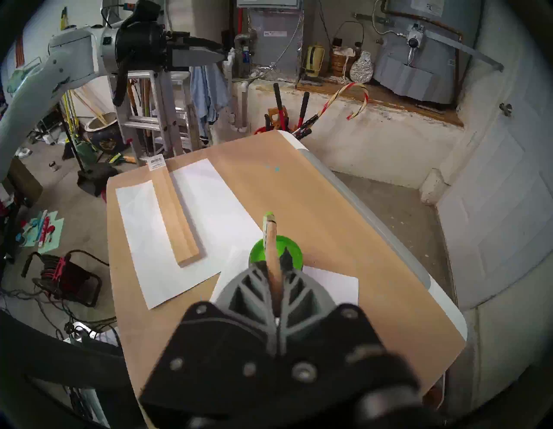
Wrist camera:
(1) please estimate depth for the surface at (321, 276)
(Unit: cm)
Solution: 33.3 centimetres
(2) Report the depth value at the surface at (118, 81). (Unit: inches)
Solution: 9.9 inches
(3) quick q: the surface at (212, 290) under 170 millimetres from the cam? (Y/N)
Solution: N
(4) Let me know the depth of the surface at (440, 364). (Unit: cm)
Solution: 24.5 centimetres
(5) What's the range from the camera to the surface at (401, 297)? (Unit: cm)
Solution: 31.2 centimetres
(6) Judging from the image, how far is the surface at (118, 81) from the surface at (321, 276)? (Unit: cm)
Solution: 42.0 centimetres
